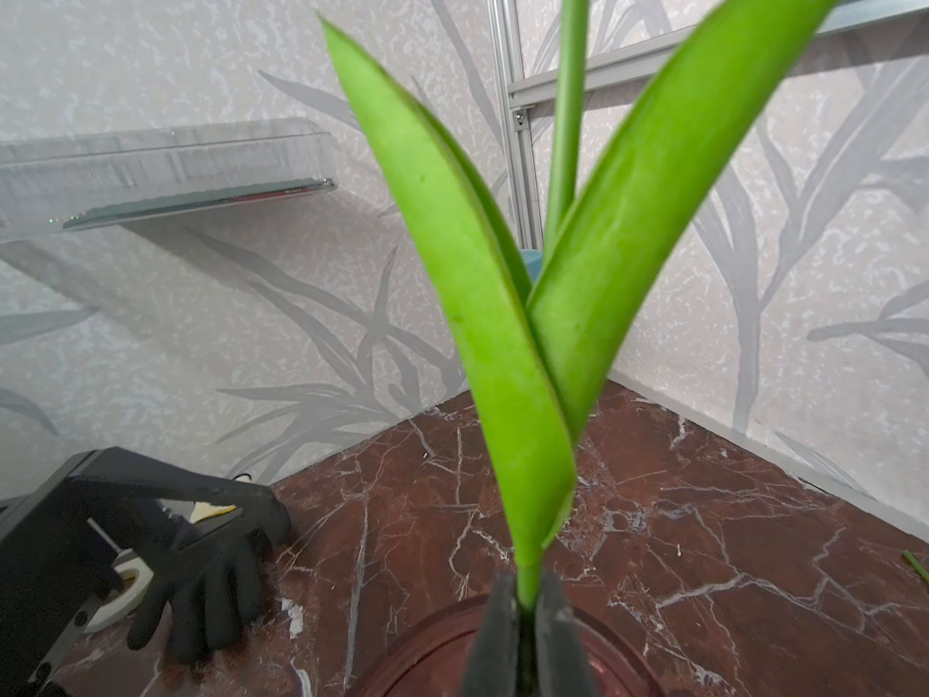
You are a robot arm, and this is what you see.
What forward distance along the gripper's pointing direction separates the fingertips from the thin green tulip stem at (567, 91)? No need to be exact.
0.02 meters

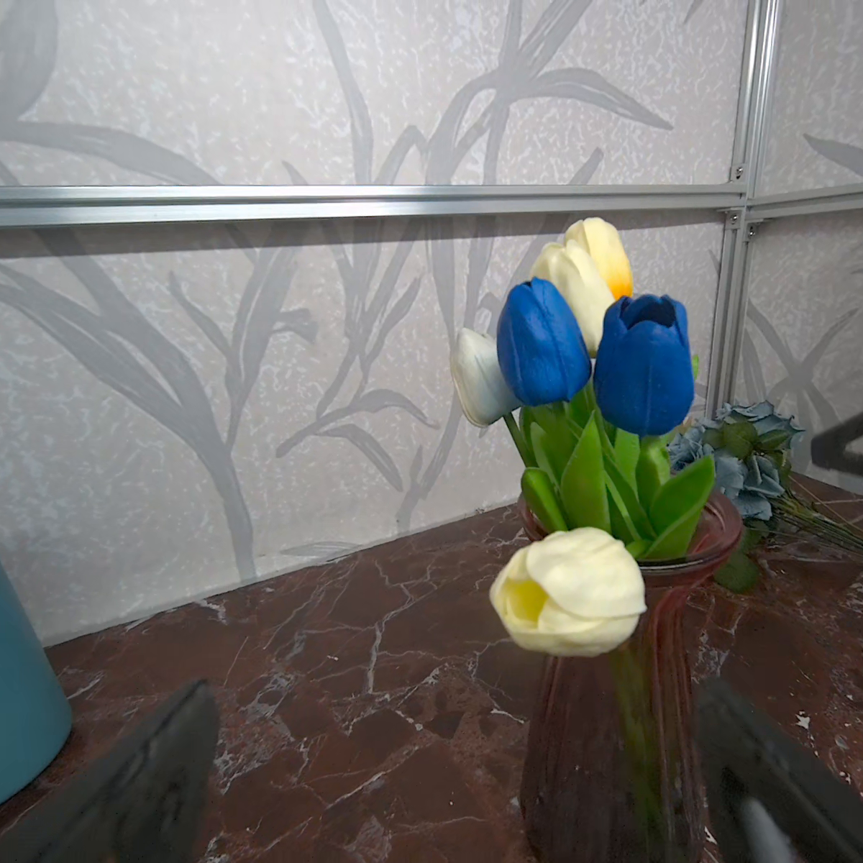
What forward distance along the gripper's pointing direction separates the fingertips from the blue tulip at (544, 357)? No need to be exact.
0.10 meters

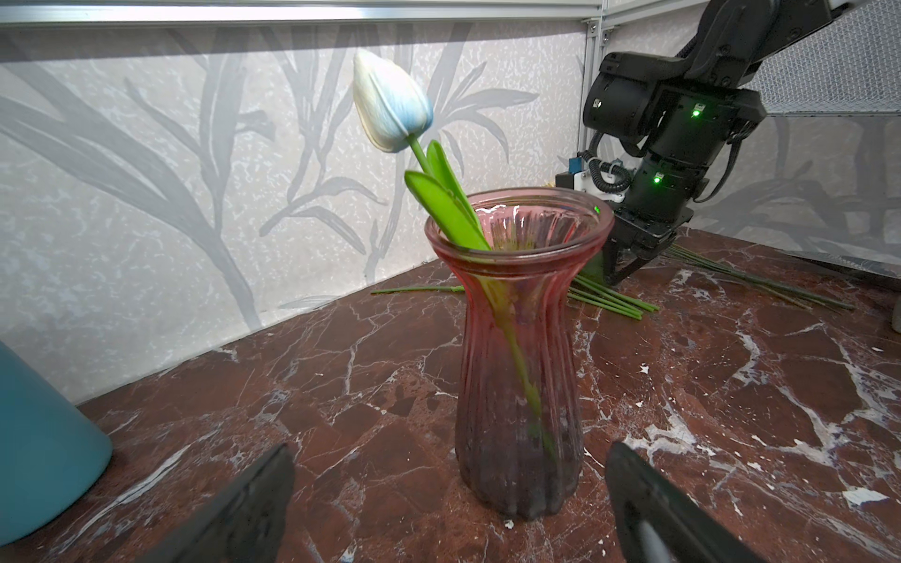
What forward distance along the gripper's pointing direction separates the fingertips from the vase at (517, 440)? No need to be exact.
0.08 meters

